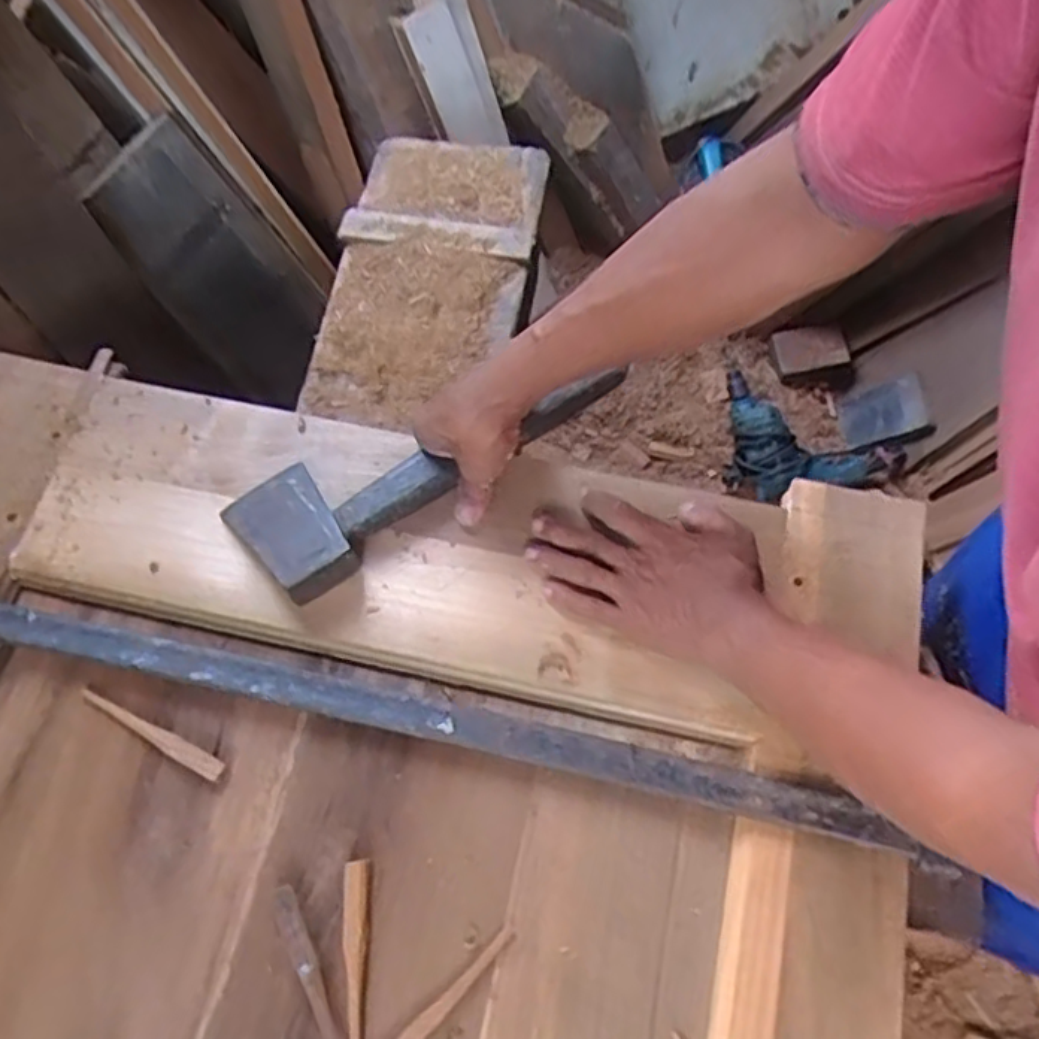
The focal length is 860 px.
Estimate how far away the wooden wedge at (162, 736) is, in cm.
62.0
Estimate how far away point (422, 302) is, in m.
0.85
